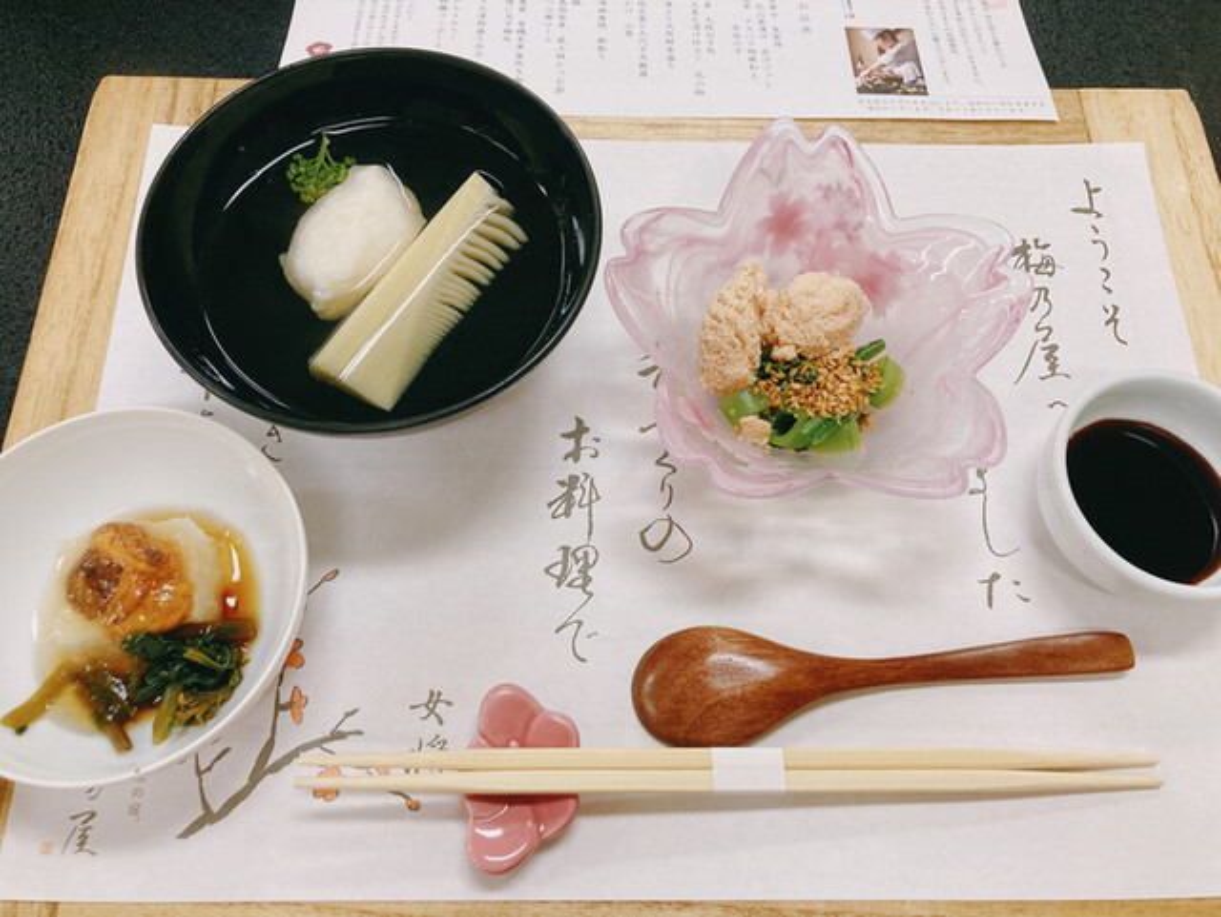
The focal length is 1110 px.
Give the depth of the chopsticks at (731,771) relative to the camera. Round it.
about 30 cm
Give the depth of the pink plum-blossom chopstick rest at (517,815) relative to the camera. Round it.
about 30 cm
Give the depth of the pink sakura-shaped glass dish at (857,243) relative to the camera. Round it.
about 35 cm
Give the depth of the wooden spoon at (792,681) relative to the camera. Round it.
about 31 cm
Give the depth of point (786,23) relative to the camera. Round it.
about 41 cm
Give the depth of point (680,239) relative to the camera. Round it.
about 34 cm
